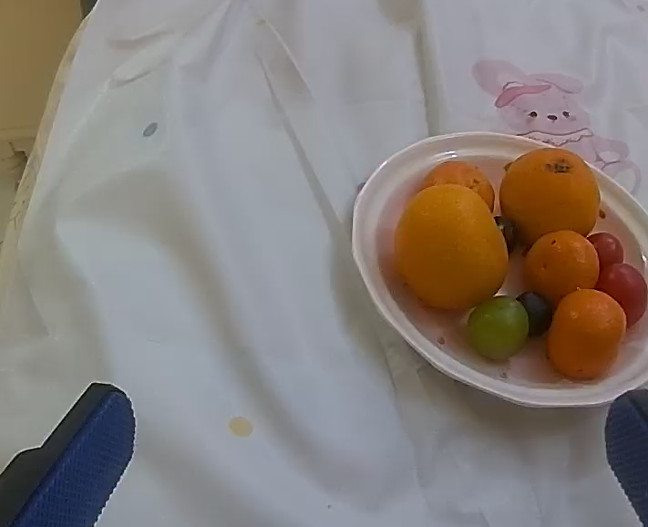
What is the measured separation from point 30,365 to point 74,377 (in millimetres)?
36

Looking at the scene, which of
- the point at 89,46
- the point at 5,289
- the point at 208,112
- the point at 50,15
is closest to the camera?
the point at 5,289

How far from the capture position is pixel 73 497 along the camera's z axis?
0.085 m

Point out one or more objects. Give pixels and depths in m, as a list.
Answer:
- white bed sheet (273, 83): 0.377 m

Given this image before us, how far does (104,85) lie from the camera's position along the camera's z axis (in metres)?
0.367

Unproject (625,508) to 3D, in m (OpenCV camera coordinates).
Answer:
(0.140, 0.119, 0.221)

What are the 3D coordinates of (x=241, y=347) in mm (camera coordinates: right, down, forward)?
(-38, 38, 252)

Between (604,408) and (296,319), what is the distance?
0.537 ft

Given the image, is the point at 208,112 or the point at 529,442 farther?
the point at 208,112

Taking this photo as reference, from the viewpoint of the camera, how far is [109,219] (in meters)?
0.288

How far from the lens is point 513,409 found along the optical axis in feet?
0.833

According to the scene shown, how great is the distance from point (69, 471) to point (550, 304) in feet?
0.833

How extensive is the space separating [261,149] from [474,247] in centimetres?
14.7

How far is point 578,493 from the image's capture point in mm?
230

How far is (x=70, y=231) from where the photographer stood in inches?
11.20

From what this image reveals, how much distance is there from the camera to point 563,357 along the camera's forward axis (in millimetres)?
252

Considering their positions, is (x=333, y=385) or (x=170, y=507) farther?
(x=333, y=385)

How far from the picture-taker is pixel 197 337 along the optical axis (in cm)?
25.2
